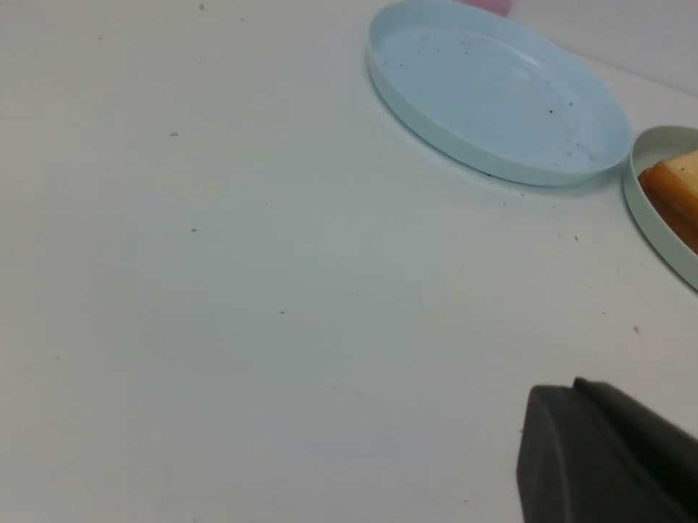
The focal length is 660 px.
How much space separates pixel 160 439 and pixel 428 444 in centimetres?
9.9

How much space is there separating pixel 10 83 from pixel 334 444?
22.8 centimetres

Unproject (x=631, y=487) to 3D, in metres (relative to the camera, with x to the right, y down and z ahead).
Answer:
(0.038, 0.030, 0.090)

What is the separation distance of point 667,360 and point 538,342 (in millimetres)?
72

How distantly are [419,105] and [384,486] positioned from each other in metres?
0.254

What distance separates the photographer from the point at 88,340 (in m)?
0.230

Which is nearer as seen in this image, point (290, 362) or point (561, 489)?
point (561, 489)

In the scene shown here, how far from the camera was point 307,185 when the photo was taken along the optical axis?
32.9cm

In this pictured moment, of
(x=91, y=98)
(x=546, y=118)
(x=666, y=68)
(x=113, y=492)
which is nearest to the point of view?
(x=113, y=492)

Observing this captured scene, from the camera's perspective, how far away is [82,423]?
20.9 centimetres

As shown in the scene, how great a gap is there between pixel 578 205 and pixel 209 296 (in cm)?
24.3

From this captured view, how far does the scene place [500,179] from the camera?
0.392m

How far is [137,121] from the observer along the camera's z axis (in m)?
0.319

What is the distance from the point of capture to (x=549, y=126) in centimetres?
45.0

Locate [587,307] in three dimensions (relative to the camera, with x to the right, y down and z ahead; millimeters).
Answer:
(120, 23, 338)

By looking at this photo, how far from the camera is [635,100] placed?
0.537 meters

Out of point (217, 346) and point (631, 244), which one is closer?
point (217, 346)

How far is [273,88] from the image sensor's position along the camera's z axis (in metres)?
0.378

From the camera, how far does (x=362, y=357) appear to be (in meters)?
0.266

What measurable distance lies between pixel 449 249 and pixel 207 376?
14.8 centimetres

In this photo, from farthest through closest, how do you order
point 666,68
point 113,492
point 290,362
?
point 666,68 → point 290,362 → point 113,492

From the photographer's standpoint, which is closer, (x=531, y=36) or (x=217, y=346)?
(x=217, y=346)

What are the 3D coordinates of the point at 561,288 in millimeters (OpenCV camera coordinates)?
(108, 14, 341)
